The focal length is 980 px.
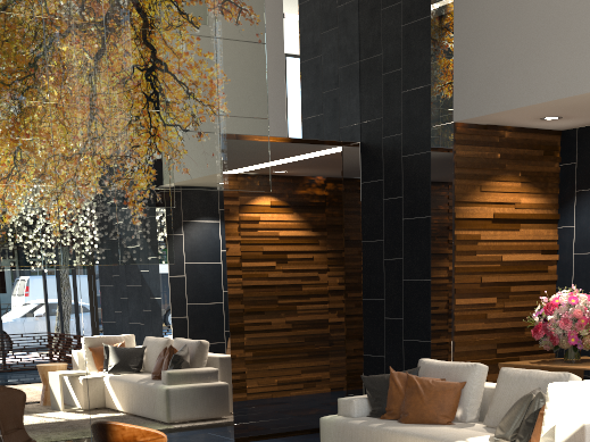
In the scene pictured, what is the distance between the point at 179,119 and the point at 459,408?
309 cm

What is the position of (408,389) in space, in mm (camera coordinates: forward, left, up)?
(7424, -866, -1248)

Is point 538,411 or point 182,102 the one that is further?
point 182,102

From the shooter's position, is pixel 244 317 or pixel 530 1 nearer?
pixel 530 1

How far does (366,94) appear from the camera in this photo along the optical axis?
10.0 meters

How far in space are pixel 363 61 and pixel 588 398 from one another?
5.04 m

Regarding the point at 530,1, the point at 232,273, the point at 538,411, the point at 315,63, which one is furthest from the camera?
the point at 232,273

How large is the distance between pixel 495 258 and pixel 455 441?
9.63 ft

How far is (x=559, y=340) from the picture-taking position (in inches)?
332

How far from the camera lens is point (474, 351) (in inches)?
353

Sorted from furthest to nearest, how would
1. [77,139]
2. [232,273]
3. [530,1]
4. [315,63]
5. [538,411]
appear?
[232,273] → [315,63] → [530,1] → [77,139] → [538,411]

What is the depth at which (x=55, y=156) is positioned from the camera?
7.50 meters

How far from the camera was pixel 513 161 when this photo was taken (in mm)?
9288

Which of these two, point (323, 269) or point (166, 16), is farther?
point (323, 269)

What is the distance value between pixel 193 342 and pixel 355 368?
1.95 metres

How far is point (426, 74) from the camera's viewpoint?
9.27 metres

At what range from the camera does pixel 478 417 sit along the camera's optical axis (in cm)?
727

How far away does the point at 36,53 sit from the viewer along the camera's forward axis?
750 cm

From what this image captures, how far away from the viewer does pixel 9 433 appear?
610cm

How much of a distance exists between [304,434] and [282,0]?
3.97 meters

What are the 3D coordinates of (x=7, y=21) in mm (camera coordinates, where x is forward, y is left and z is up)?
(7408, 1971, 1308)

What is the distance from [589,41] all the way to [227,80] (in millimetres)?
2739

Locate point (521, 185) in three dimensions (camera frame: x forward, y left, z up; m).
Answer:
(9.33, -2.07, 0.30)
